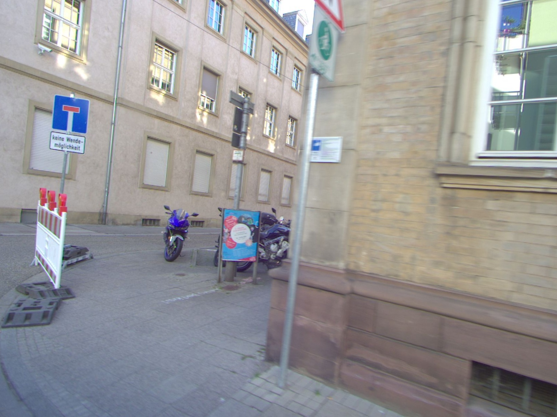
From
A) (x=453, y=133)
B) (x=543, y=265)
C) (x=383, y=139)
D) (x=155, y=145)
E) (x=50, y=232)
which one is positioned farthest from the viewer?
(x=155, y=145)

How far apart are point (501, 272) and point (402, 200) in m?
0.83

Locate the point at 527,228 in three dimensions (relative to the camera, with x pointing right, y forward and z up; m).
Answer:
(1.64, 2.23, -0.12)

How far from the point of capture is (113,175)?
46.2 feet

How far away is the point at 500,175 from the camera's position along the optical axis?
7.47 feet

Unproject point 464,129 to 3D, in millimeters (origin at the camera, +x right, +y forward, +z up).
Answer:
(1353, 2488, 554)

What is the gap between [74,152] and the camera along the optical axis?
6.22 meters

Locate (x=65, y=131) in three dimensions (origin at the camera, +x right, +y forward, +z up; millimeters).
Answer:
(-3765, 6194, 1306)

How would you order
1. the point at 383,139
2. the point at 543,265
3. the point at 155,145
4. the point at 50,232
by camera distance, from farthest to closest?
the point at 155,145
the point at 50,232
the point at 383,139
the point at 543,265

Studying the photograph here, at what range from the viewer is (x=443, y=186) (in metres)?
2.52

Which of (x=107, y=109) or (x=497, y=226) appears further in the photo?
(x=107, y=109)

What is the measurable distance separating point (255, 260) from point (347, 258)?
3361mm

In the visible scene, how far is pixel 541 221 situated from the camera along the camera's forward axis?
2.20m

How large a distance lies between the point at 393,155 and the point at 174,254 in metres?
6.11

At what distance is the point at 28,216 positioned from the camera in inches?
475

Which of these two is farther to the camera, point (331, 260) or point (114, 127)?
point (114, 127)

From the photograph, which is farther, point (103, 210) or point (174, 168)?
point (174, 168)

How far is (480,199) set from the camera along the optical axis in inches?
94.6

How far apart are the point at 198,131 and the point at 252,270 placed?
12.0 m

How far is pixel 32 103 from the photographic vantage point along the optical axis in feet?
38.6

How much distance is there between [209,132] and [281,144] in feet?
23.5

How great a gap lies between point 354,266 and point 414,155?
3.21 feet

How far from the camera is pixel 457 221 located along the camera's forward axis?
2.46 meters
